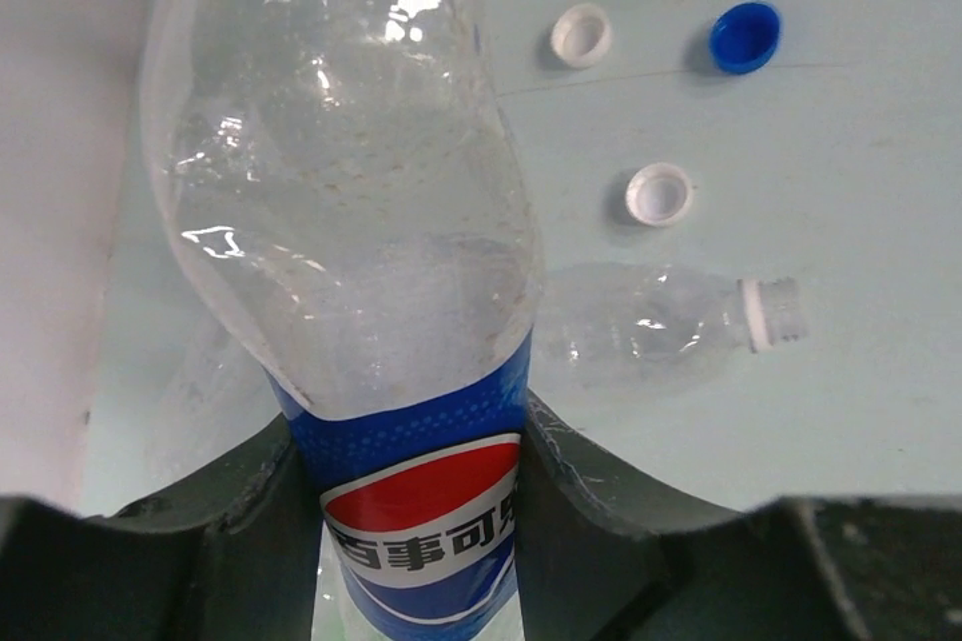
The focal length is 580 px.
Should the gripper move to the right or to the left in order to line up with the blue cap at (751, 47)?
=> right
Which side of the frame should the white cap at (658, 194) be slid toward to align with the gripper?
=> left
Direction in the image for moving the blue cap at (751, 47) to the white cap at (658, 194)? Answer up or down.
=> down
